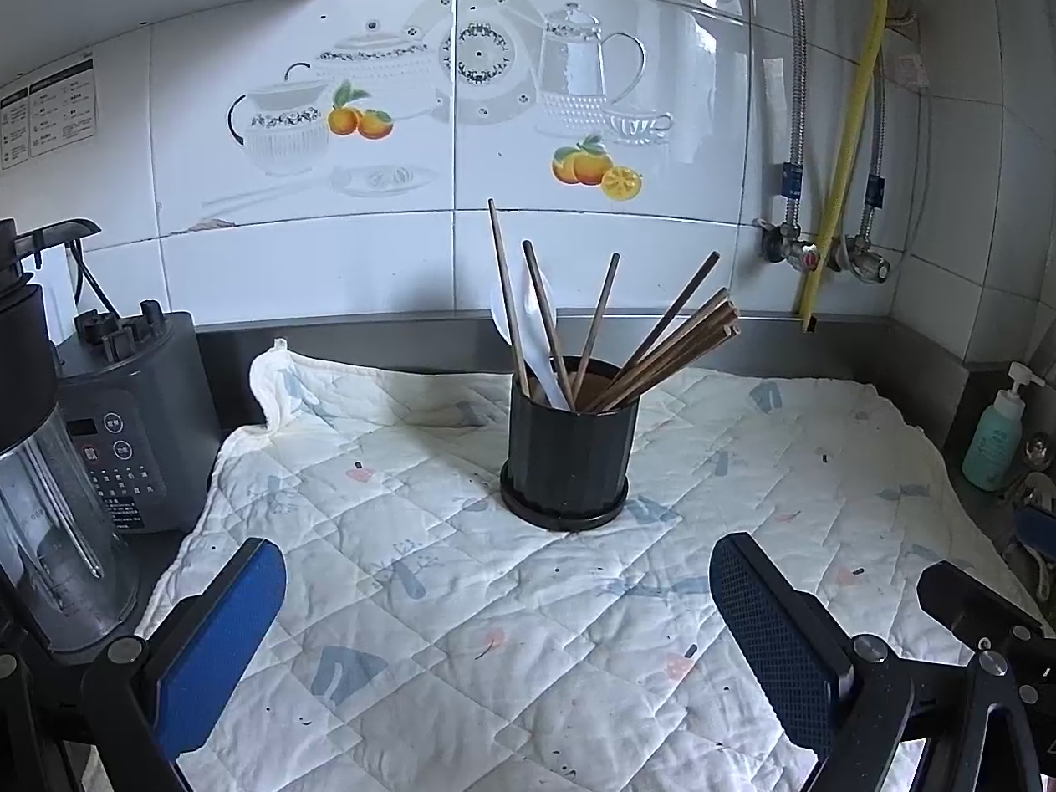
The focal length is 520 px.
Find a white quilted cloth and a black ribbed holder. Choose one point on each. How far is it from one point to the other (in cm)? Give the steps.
White quilted cloth: pixel (473, 700), depth ≈ 26.9 cm
Black ribbed holder: pixel (561, 481), depth ≈ 39.6 cm
Gap in the image plane ≈ 13.2 cm
Depth gap = 39.6 - 26.9 = 12.7 cm
Distance = √(gap in the image plane² + depth gap²) = √(13.2² + 12.7²) = 18.3 cm
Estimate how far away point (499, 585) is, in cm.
35.7
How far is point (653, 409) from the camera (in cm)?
57.1
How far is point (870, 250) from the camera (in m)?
0.574
